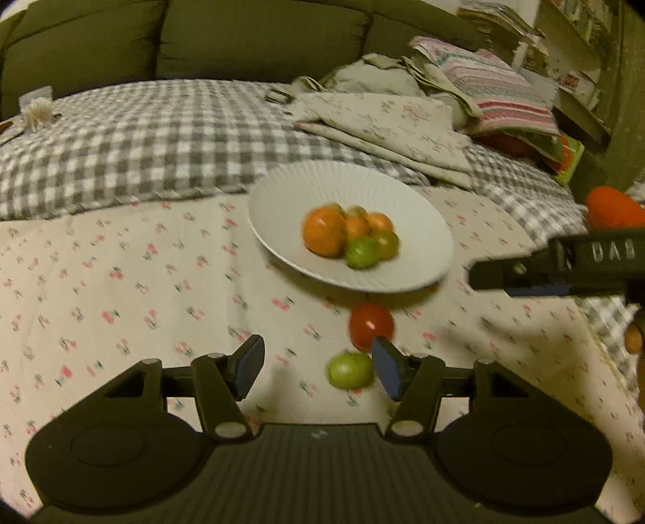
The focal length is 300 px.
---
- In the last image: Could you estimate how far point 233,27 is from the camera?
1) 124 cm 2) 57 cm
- 2
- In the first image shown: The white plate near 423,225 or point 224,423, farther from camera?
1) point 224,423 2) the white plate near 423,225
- 2
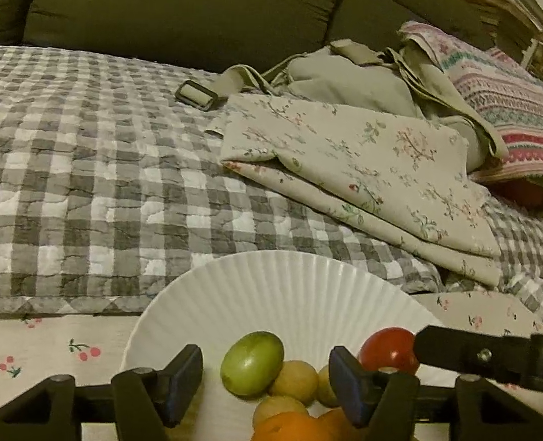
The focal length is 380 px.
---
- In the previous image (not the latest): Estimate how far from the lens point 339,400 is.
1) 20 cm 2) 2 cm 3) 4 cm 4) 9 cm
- 1
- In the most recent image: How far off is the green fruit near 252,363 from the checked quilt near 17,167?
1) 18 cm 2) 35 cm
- 1
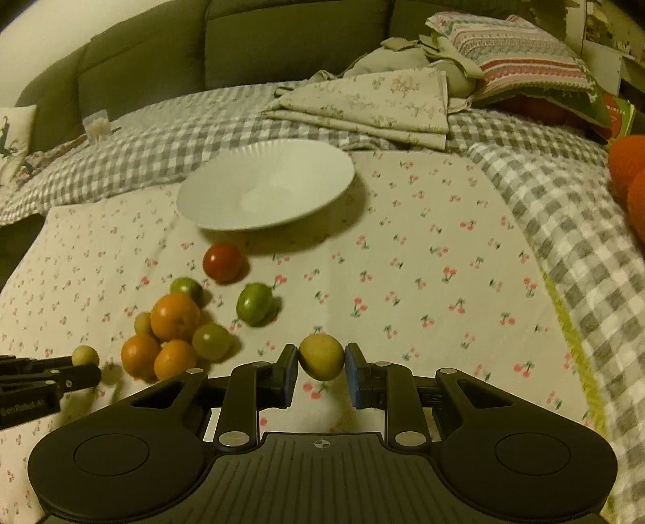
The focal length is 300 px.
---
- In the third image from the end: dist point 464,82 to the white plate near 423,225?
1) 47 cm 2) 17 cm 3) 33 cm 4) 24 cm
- 1
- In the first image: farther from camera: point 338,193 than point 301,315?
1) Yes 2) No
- 1
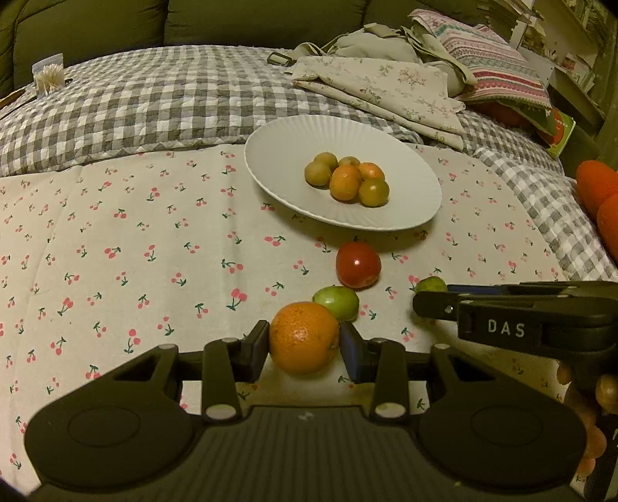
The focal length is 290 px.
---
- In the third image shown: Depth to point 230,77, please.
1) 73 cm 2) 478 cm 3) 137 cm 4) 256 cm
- 1
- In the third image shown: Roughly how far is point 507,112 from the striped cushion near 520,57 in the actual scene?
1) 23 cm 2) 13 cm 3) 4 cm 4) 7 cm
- 2
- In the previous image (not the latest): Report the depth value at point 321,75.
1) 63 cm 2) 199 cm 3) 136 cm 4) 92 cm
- 1
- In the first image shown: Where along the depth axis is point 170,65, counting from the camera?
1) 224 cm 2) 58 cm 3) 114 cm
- 2
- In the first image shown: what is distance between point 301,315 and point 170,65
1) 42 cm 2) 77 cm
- 2
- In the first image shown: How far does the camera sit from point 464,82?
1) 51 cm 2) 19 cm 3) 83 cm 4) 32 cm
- 1
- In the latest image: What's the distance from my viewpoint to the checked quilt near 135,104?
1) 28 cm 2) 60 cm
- 1
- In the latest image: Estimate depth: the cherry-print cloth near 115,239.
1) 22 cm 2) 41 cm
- 1
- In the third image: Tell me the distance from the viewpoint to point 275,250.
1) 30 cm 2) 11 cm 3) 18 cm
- 1
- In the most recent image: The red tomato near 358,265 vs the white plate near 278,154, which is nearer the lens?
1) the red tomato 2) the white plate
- 1
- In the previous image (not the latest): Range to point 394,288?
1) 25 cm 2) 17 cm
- 1
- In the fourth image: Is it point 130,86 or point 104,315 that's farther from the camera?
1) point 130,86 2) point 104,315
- 1
